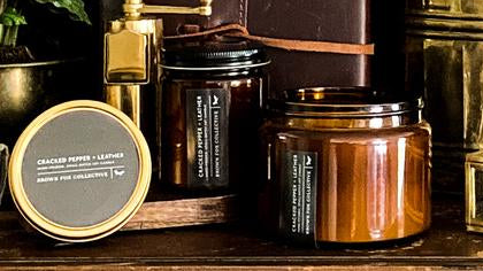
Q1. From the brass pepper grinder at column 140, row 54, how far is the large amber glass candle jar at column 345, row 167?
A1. roughly 6.4in

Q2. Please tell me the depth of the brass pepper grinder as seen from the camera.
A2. roughly 39.8in

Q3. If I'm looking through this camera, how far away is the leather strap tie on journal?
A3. roughly 42.5in

